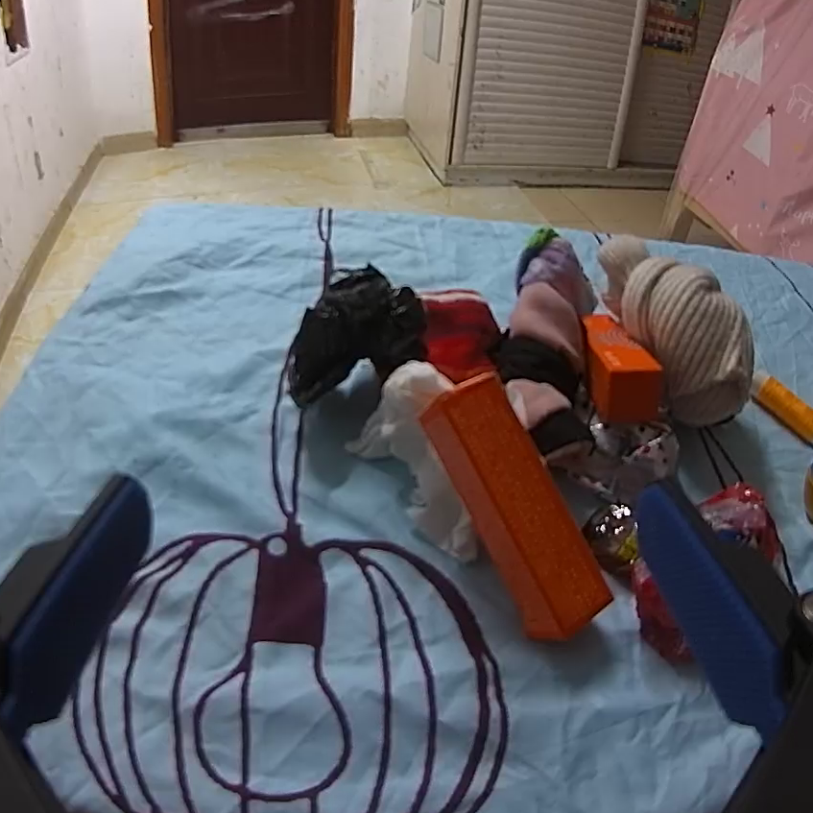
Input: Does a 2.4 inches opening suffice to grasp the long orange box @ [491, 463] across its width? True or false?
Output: true
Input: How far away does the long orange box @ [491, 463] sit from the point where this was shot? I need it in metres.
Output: Somewhere near 0.183 metres.
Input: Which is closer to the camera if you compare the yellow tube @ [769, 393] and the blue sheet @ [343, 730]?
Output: Going with the blue sheet.
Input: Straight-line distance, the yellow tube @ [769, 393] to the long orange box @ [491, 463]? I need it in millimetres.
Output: They're about 205 millimetres apart.
